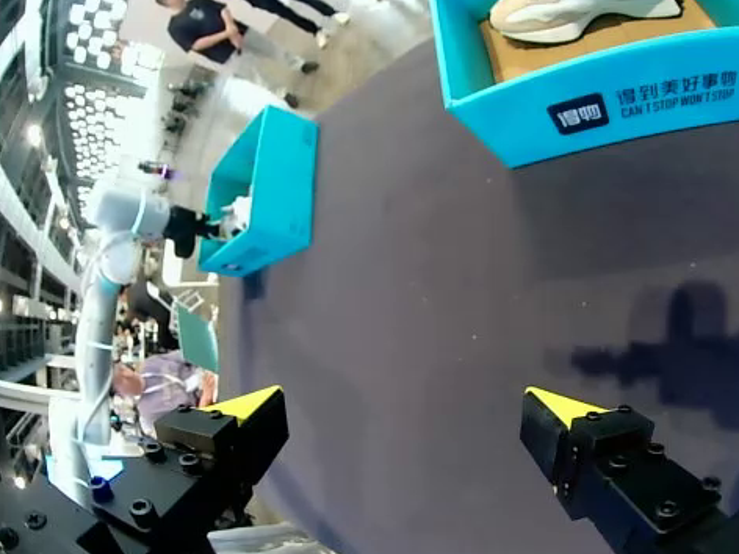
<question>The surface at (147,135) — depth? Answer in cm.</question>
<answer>~525.4 centimeters.</answer>
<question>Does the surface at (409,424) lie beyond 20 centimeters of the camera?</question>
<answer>Yes.</answer>
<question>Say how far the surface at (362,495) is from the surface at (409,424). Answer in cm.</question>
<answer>~18.4 centimeters.</answer>
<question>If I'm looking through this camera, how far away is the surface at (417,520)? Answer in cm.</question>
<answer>~38.5 centimeters.</answer>
